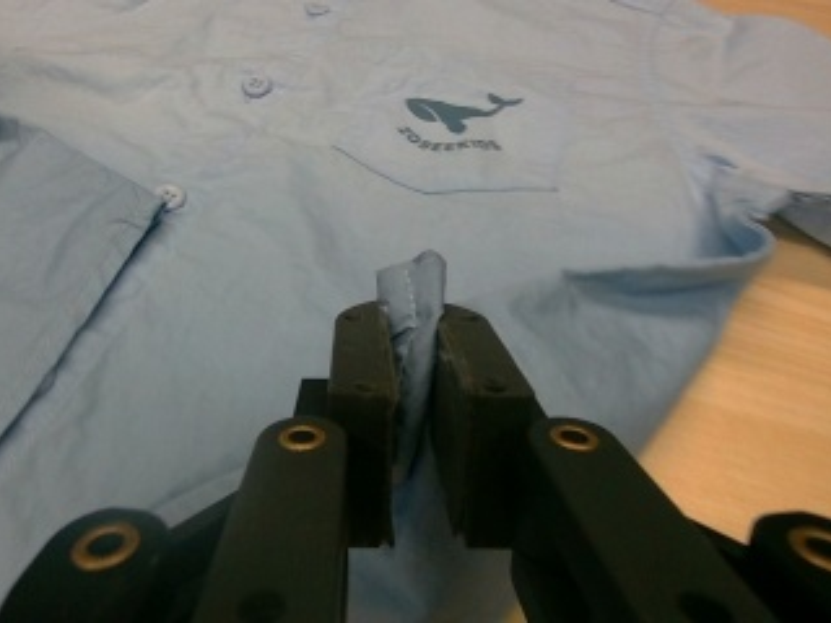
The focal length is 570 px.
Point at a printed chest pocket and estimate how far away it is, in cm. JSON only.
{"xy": [455, 128], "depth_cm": 23.1}
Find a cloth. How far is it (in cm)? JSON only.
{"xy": [676, 120], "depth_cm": 24.3}
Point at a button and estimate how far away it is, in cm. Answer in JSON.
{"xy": [255, 84], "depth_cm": 24.6}
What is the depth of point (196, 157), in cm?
21.5
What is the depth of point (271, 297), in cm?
17.4
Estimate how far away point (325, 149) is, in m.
0.220
